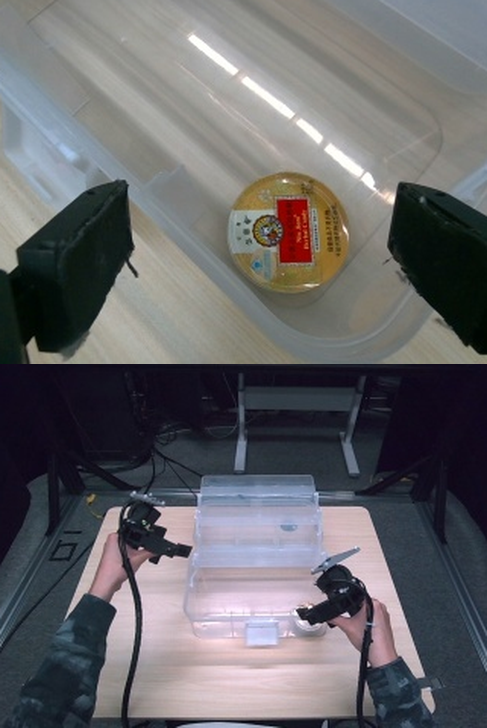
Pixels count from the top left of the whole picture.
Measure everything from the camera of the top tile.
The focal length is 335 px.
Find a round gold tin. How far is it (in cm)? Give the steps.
Position in the image: (288, 231)
Opposite edges: (288, 172), (288, 292)
Apparent size = 292 - 172 = 120 px
Physical size ≈ 6.8 cm
Depth = focal length · physical size / apparent size = 335 · 6.8 / 120 = 19.0 cm
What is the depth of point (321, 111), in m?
0.242
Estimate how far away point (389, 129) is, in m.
0.237
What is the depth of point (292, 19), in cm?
26.3
